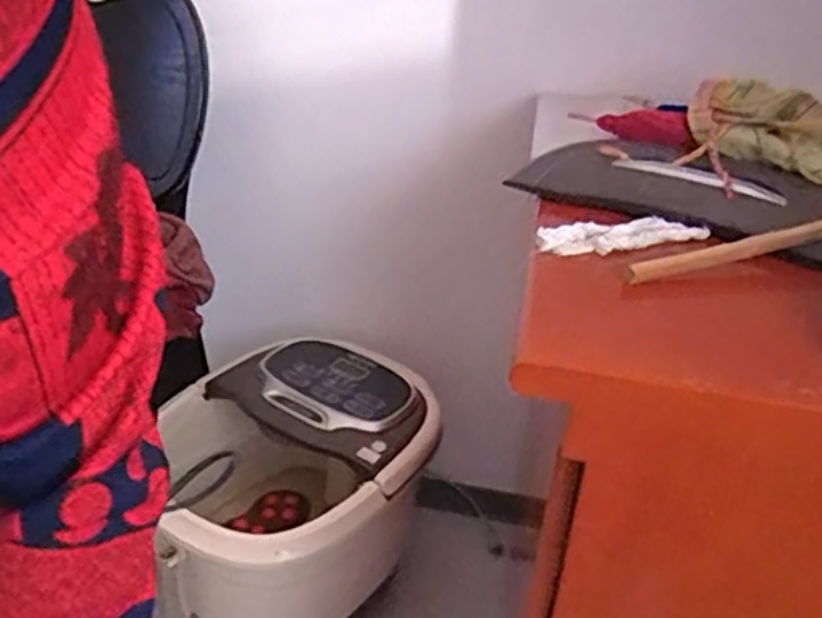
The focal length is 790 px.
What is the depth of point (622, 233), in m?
0.651
